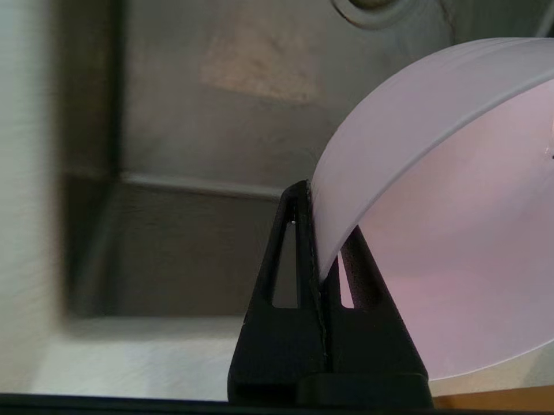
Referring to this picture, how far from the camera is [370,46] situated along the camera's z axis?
430 mm

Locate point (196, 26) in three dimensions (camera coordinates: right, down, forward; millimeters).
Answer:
(-80, -179, 372)

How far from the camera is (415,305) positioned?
0.166 metres

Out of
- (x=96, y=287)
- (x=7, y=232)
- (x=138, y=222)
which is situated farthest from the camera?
(x=138, y=222)

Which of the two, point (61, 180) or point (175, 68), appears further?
point (175, 68)

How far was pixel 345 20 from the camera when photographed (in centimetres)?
41.0

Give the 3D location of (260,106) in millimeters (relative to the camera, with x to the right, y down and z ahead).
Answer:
(-18, -114, 422)

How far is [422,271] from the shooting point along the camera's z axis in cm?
17.2

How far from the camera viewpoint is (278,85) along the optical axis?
1.372 ft

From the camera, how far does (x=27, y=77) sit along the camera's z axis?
0.174m

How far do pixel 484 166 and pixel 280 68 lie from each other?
0.300m

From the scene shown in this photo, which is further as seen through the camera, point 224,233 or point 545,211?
point 224,233

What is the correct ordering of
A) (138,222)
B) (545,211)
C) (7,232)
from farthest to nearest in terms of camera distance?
(138,222) > (7,232) > (545,211)

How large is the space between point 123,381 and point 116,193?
18.8 centimetres

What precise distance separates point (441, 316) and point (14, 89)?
0.219 meters

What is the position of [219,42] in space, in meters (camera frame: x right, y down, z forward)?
(-0.058, -0.169, 0.384)

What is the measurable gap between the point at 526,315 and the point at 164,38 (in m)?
0.368

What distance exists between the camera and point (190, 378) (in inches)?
11.41

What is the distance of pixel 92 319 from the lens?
0.822 feet

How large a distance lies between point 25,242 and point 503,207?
24.2 cm

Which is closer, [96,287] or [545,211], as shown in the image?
[545,211]

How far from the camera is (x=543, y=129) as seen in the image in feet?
0.468

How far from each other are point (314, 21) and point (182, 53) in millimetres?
144
